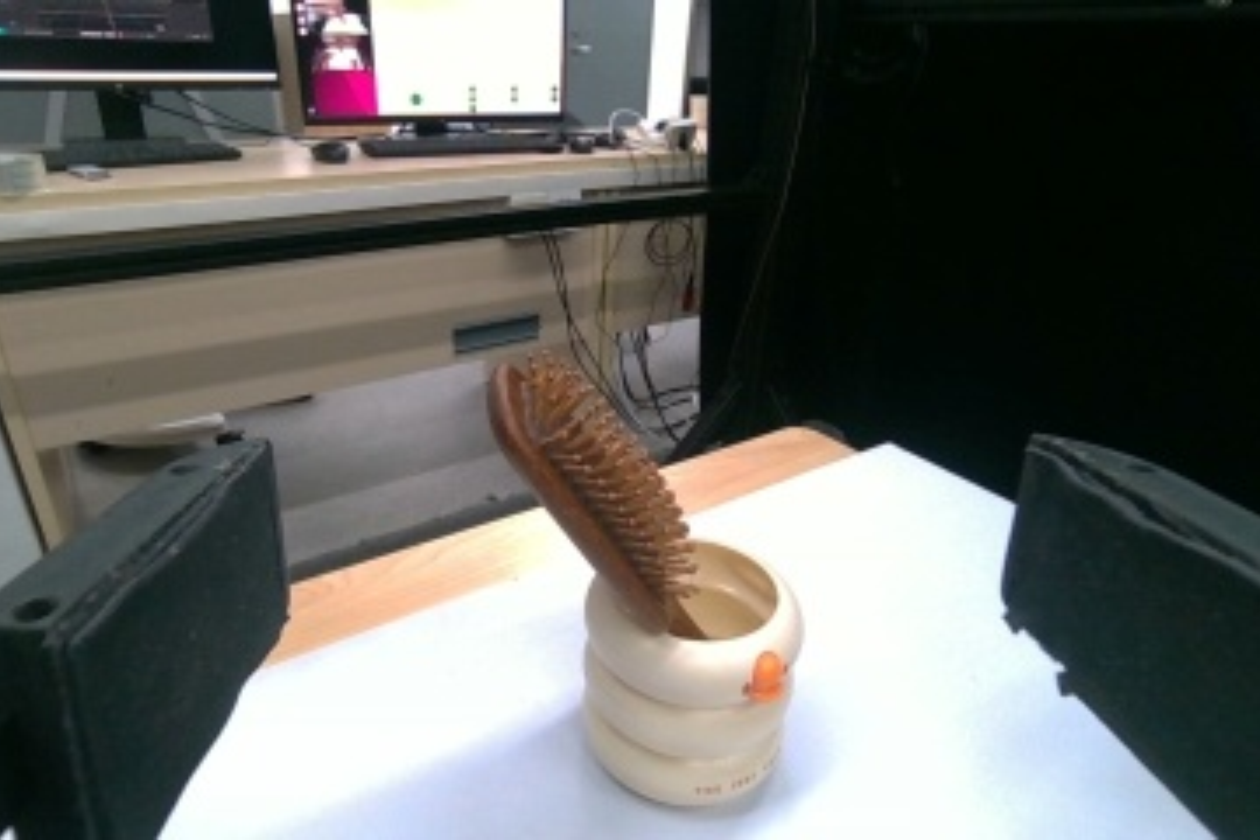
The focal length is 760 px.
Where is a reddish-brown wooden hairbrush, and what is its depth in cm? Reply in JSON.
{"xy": [579, 456], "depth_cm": 29.2}
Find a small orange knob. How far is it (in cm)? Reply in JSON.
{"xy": [764, 691], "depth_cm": 32.6}
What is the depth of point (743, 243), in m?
1.521
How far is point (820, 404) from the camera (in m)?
1.720
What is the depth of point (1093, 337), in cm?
121.7
